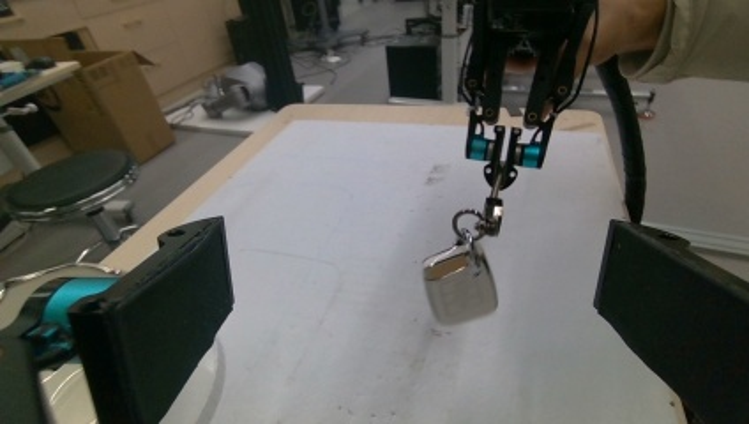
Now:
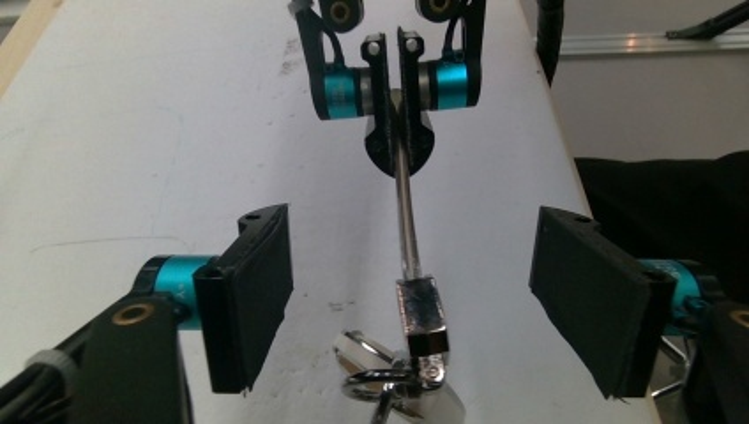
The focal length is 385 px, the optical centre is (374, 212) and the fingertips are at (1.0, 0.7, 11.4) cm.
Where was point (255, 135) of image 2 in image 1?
[400, 216]
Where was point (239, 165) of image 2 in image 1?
[385, 231]
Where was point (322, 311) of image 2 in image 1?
[425, 333]
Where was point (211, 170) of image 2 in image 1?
[365, 230]
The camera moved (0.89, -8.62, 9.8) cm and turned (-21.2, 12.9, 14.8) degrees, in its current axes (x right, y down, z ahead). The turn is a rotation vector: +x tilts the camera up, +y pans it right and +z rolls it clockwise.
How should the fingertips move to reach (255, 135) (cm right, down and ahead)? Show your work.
Match in image 1: (400, 216)
Lens distortion: small
Corrected for the turn = (400, 216) rotated by (21.2, -12.9, -14.8) degrees = (292, 72)
Parallax in y = 72 - 135 = -63 px
Pixels from centre = 72 - 212 = -140 px
Depth = (focal length * move down - pixels from centre * move ahead) / parallax = (385 * (-8.62) - (-140) * 9.8) / (-63) = (-3318.7 - (-1372)) / (-63) = -1946.7 / (-63) = 30.9 cm
Right of the camera = (x - centre x) * depth / focal length = (255 - 374) * 30.9 / 385 = -9.6 cm
Down from the camera = (y - centre y) * depth / focal length = (135 - 212) * 30.9 / 385 = -6.2 cm
From the fingertips = (right, down, depth) - fingertips = (-9.6, -6.2, 30.9) - (1.0, 0.7, 11.4) = (-10.6, -6.9, 19.5) cm
Would the fingertips close on that exact spot? no
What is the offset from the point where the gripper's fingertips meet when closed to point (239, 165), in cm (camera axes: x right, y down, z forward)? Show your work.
Match in image 1: (385, 231)
Lens distortion: small
Corrected for the turn = (385, 231) rotated by (21.2, -12.9, -14.8) degrees = (281, 92)
Parallax in y = 92 - 165 = -73 px
Pixels from centre = 92 - 212 = -120 px
Depth = (focal length * move down - pixels from centre * move ahead) / parallax = (385 * (-8.62) - (-120) * 9.8) / (-73) = (-3318.7 - (-1176)) / (-73) = -2142.7 / (-73) = 29.4 cm
Right of the camera = (x - centre x) * depth / focal length = (239 - 374) * 29.4 / 385 = -10.3 cm
Down from the camera = (y - centre y) * depth / focal length = (165 - 212) * 29.4 / 385 = -3.6 cm
From the fingertips = (right, down, depth) - fingertips = (-10.3, -3.6, 29.4) - (1.0, 0.7, 11.4) = (-11.3, -4.3, 18.0) cm
Would the fingertips close on that exact spot? no
